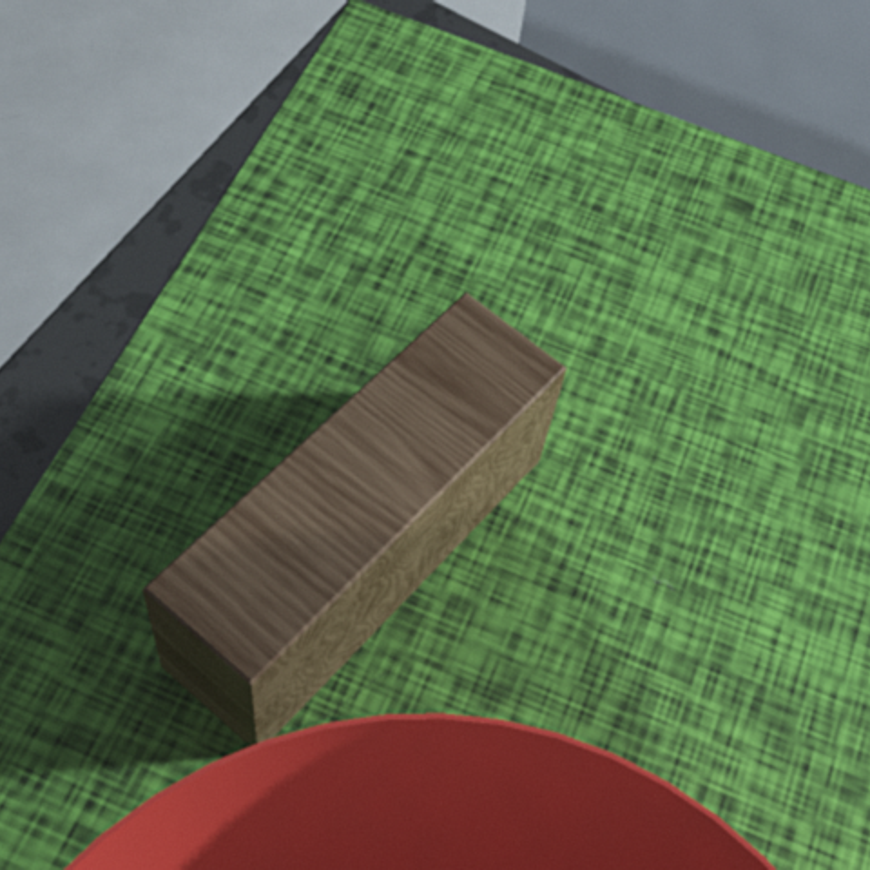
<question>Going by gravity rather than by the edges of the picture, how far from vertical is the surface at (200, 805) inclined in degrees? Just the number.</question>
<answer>7</answer>
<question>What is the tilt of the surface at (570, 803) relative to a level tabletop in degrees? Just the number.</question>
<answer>82</answer>
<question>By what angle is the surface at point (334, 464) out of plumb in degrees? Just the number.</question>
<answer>90</answer>
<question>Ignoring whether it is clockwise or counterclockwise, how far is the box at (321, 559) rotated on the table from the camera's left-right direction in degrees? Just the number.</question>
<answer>49</answer>
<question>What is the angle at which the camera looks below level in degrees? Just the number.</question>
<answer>60</answer>
